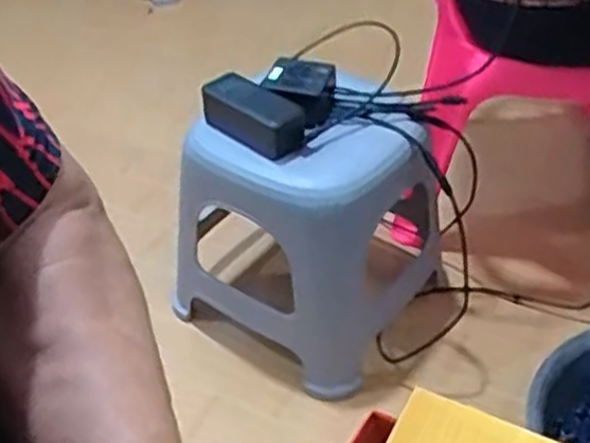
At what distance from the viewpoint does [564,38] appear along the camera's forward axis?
1.033m

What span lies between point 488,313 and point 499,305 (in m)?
0.019

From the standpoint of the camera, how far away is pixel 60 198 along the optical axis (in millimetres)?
345

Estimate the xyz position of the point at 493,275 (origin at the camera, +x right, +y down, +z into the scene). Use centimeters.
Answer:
(29.8, 8.1, 122.9)

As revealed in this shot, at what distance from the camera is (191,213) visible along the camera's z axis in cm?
102.5

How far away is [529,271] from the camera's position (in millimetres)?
1221

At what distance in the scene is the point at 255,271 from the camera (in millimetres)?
1236

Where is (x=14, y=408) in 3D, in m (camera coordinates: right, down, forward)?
(-0.112, 0.075, 0.318)

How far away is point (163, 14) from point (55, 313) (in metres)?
1.914

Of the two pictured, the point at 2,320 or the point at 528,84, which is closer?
the point at 2,320

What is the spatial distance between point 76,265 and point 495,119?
51.94 inches

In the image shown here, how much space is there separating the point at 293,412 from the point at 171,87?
3.797ft

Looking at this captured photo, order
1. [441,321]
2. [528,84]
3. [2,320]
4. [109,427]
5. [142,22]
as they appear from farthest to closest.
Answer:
[142,22], [441,321], [528,84], [2,320], [109,427]

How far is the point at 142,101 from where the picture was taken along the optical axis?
203.3 centimetres

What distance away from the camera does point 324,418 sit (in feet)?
3.432

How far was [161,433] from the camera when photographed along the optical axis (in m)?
0.302

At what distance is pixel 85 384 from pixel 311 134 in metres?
0.693

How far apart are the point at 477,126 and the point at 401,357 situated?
25.12 inches

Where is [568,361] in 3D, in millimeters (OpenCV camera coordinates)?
(355, 182, 1063)

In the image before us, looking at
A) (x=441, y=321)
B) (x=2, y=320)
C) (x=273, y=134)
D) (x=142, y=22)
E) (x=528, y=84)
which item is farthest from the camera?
(x=142, y=22)

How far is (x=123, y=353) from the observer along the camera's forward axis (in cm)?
32.2

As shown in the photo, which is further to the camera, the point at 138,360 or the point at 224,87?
the point at 224,87

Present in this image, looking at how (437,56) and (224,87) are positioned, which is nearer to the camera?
(224,87)
